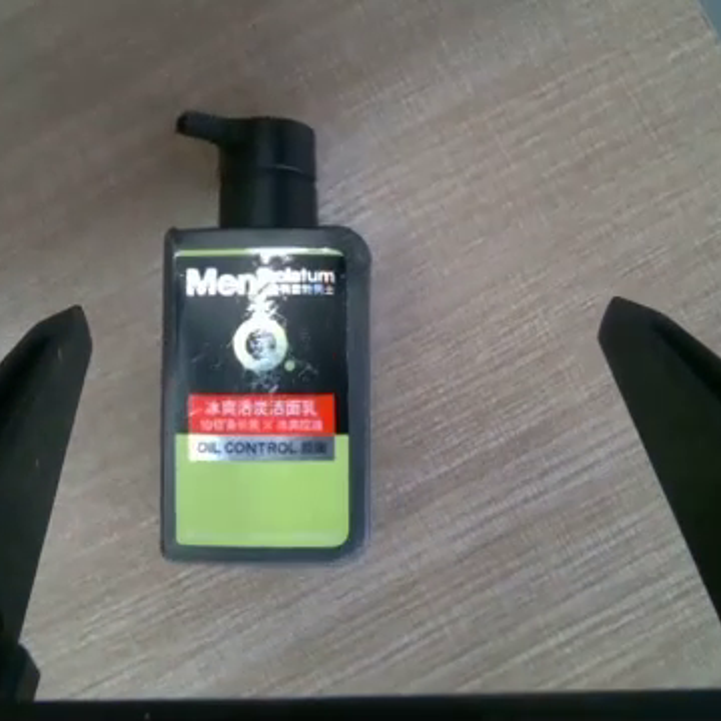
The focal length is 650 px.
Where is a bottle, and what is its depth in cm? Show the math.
Location: (263, 273)
Endpoints: (264, 560), (268, 119)
Apparent size = √((268 − 264)² + (560 − 119)²) = 441 px
True size ≈ 13.0 cm
Distance from the camera = focal length × true size ÷ apparent size = 650 × 13.0 ÷ 441 = 19.2 cm
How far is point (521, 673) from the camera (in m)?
0.235
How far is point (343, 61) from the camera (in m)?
0.246
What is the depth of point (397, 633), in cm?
23.6
